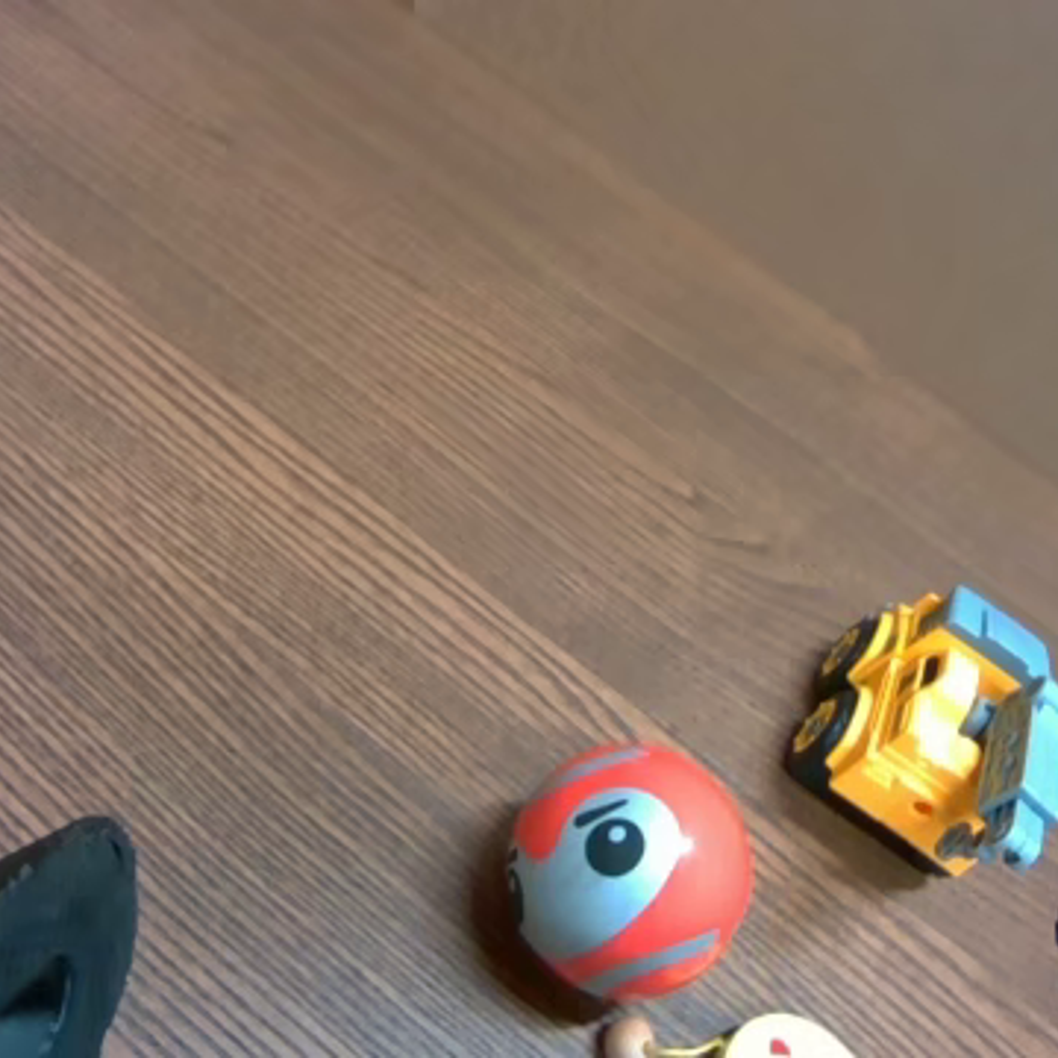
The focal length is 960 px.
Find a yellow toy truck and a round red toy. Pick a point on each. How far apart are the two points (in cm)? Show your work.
Yellow toy truck: pixel (938, 733), depth ≈ 28.0 cm
Round red toy: pixel (633, 856), depth ≈ 20.7 cm
Difference across the image ≈ 9.2 cm
Depth difference = 28.0 - 20.7 = 7.3 cm
Straight-line distance = √(difference across the image² + depth difference²) = √(9.2² + 7.3²) = 11.7 cm
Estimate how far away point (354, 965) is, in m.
0.22
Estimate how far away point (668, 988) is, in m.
0.21
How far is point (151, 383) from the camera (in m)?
0.31
